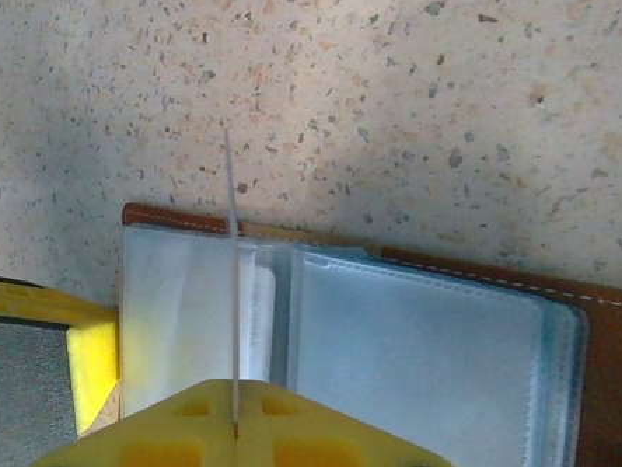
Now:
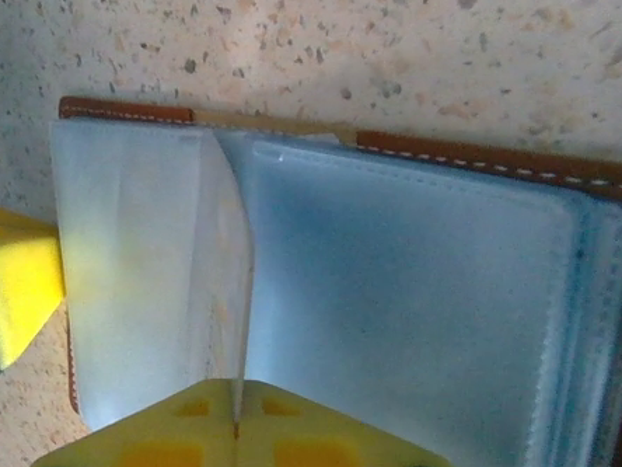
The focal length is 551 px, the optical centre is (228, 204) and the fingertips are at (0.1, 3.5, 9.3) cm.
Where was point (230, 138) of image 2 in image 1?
[277, 247]
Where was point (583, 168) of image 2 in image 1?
[539, 281]
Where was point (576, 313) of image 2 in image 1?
[544, 377]
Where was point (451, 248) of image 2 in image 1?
[454, 337]
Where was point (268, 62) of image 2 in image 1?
[307, 190]
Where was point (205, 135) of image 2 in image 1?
[258, 245]
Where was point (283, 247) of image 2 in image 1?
[327, 336]
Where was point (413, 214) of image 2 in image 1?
[427, 309]
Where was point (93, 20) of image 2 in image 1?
[157, 144]
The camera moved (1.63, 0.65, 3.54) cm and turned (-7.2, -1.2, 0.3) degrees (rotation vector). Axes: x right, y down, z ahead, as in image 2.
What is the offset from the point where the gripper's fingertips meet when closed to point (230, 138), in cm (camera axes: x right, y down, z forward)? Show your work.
In image 1: (277, 247)
Lens distortion: small
Corrected for the turn = (277, 247) rotated by (7.2, 1.2, -0.3) degrees = (289, 177)
Disparity in x = 289 - 230 = 59 px
Pixels from centre = 289 - 228 = 61 px
Depth = (focal length * move right - pixels from centre * move ahead) / disparity = (551 * 1.63 - 61 * 3.54) / 59 = (898.13 - 215.94) / 59 = 682.19 / 59 = 11.6 cm
Right of the camera = (x - centre x) * depth / focal length = (230 - 228) * 11.6 / 551 = 0.0 cm
Down from the camera = (y - centre y) * depth / focal length = (138 - 204) * 11.6 / 551 = -1.4 cm
Offset = (right, down, depth) - fingertips = (0.0, -1.4, 11.6) - (0.1, 3.5, 9.3) = (-0.1, -4.9, 2.3) cm
Is that point where the fingertips would close? no
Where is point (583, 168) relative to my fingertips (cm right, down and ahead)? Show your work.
In image 1: (539, 281)
Lens distortion: small
Corrected for the turn = (539, 281) rotated by (7.2, 1.2, -0.3) degrees = (552, 210)
Disparity in y = 210 - 168 = 42 px
Pixels from centre = 210 - 204 = 6 px
Depth = (focal length * move down - pixels from centre * move ahead) / disparity = (551 * 0.65 - 6 * 3.54) / 42 = (358.15 - 21.24) / 42 = 336.91 / 42 = 8.0 cm
Right of the camera = (x - centre x) * depth / focal length = (583 - 228) * 8.0 / 551 = 5.2 cm
Down from the camera = (y - centre y) * depth / focal length = (168 - 204) * 8.0 / 551 = -0.5 cm
Offset = (right, down, depth) - fingertips = (5.2, -0.5, 8.0) - (0.1, 3.5, 9.3) = (5.1, -4.0, -1.3) cm
Is that point where the fingertips would close? no
